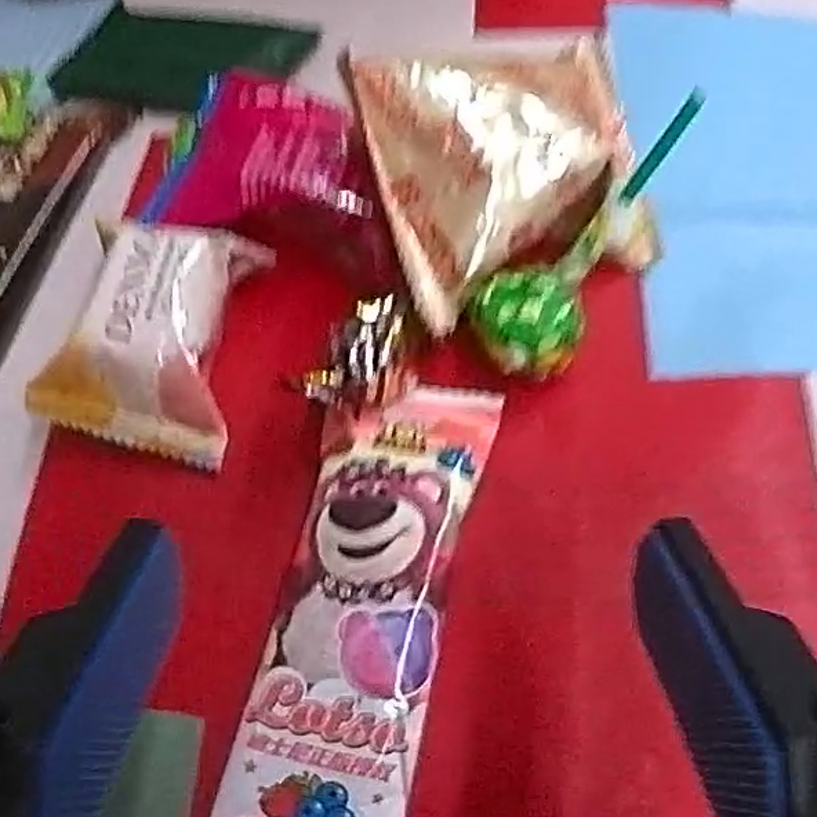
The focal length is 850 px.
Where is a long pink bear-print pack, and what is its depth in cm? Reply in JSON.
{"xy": [369, 621], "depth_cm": 16.0}
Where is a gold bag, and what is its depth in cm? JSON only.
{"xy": [479, 152], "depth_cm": 19.6}
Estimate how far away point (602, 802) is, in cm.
14.3
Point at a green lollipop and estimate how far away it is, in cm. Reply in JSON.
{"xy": [527, 318], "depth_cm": 18.9}
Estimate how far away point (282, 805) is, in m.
0.140
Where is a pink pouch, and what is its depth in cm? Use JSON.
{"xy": [272, 166], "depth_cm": 21.0}
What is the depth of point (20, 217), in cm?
23.3
